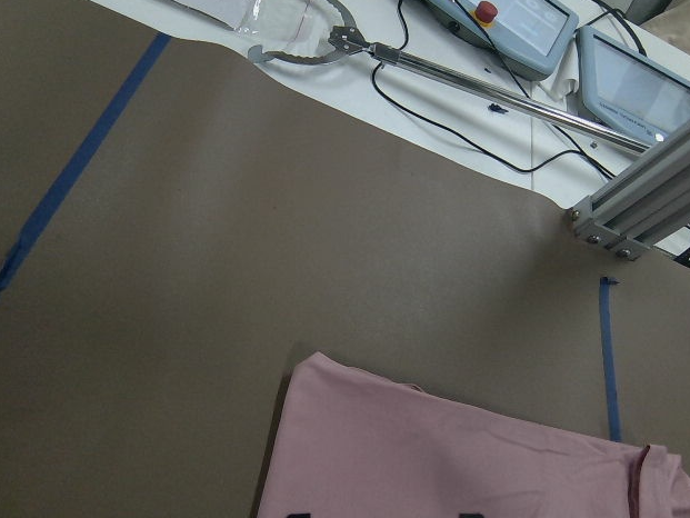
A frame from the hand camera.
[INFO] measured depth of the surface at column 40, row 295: 274 mm
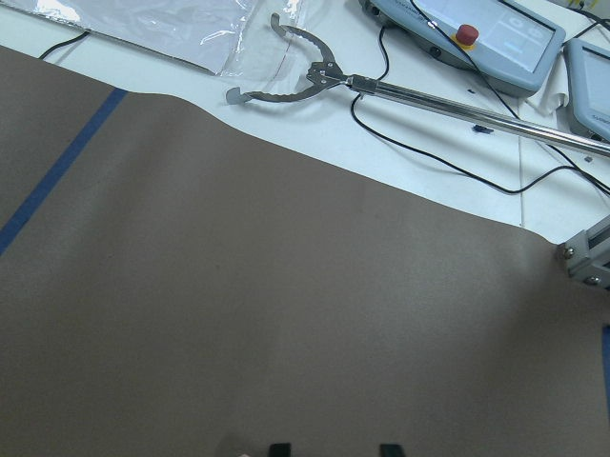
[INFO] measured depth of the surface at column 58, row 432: 215 mm
